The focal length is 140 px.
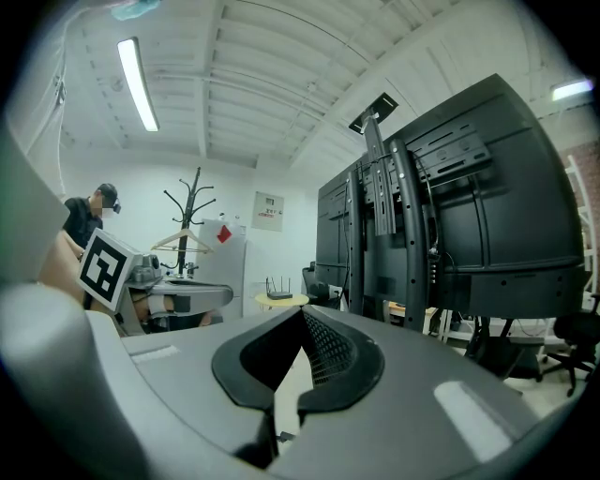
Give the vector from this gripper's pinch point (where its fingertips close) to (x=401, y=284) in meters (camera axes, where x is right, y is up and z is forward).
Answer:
(0.322, -0.094, 0.270)

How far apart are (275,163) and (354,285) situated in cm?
249.0

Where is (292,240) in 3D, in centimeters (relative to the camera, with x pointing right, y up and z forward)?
(-12.9, -4.5, 228.9)

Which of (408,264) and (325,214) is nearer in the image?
(408,264)

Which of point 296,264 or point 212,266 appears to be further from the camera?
point 296,264

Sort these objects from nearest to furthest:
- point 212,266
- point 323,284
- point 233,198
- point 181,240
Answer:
point 181,240, point 212,266, point 233,198, point 323,284

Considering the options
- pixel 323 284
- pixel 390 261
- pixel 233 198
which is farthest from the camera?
pixel 323 284

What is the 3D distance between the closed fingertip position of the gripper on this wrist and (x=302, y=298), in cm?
153.3

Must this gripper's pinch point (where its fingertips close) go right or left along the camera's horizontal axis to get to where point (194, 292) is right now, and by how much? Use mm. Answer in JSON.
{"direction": "left", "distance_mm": 115}

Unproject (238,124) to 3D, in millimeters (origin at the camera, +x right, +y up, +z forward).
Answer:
(-881, 1608, 1591)

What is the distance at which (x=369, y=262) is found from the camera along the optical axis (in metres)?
0.512

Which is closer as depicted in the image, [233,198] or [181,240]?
[181,240]

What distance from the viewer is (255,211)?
6.770 feet

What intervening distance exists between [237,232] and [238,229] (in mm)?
36

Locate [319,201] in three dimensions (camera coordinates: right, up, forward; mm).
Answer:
(136, 273, 1029)

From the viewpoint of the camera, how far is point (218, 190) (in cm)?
195.7

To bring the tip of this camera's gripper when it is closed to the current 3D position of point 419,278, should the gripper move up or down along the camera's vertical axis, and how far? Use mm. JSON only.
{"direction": "down", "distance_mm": 40}

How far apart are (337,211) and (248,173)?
2.115 meters

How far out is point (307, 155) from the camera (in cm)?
205.1

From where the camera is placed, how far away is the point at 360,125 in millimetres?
578

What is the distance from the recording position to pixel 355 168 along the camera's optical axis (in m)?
0.692

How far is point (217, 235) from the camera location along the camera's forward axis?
142.9cm

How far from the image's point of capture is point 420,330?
0.234 m

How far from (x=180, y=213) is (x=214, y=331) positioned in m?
2.380

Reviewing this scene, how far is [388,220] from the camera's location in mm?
395

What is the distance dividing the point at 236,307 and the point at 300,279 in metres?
1.103

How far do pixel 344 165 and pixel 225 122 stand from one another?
2.135 metres
